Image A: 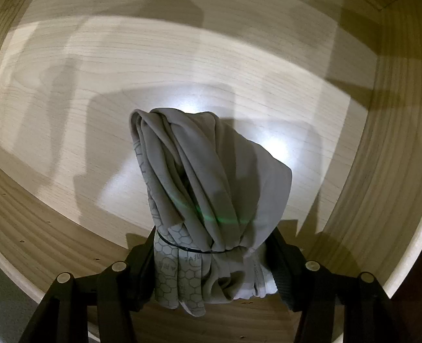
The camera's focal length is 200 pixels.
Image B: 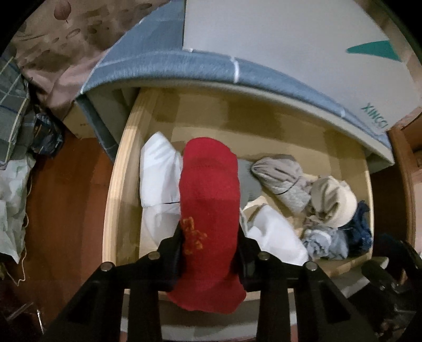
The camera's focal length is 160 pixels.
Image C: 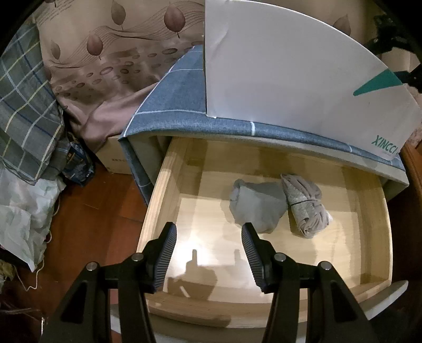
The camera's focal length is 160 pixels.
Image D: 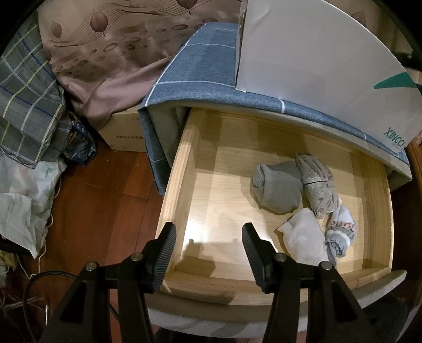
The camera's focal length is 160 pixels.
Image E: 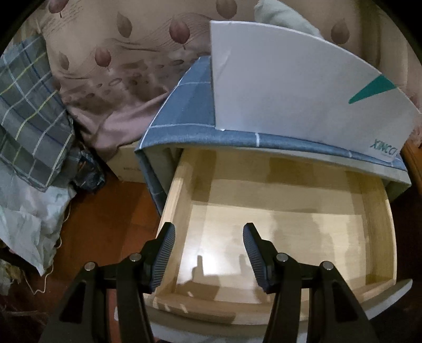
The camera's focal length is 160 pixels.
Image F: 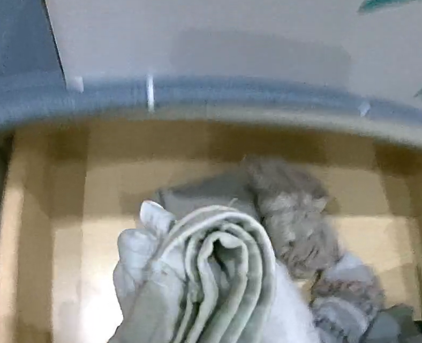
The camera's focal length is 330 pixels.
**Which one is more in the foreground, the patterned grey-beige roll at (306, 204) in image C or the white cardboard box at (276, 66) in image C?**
the white cardboard box

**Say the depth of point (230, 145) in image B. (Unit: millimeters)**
roughly 247 mm

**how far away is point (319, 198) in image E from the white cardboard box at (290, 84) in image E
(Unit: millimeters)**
roughly 245 mm

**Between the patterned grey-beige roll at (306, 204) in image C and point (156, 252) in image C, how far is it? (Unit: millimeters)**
roughly 213 mm

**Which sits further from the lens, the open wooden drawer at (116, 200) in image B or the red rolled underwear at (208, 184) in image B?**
the open wooden drawer

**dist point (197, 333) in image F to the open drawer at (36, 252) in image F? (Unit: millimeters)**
roughly 187 mm

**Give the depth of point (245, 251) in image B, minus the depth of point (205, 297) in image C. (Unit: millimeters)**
-97 mm

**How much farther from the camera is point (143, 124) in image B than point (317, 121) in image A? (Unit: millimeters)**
67 mm

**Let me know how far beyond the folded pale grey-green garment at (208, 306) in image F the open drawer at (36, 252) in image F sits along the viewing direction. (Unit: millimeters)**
roughly 134 mm

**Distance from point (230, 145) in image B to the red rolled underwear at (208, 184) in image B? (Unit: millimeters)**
roughly 156 mm

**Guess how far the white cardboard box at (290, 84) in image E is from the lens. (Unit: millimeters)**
roughly 110 mm

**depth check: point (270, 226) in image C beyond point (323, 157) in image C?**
yep

